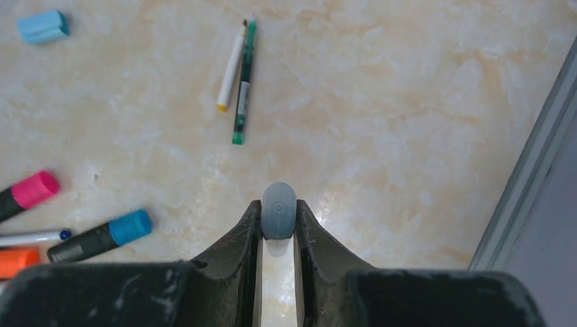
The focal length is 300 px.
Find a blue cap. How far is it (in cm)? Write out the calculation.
Location: (130, 226)
Edges: (111, 235), (149, 219)
Span in pixels = √((149 - 111)² + (235 - 219)²) = 41 px
Real span ≈ 3.8 cm
Depth = focal length × real span / span in pixels = 300 × 3.8 / 41 = 27.8 cm
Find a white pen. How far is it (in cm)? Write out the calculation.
Location: (239, 41)
Edges: (220, 110), (243, 20)
Span in pixels = √((243 - 220)² + (110 - 20)²) = 93 px
Real span ≈ 8.9 cm
Depth = focal length × real span / span in pixels = 300 × 8.9 / 93 = 28.7 cm
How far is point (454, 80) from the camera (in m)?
0.278
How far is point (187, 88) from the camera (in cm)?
28.5
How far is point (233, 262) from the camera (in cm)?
7.3
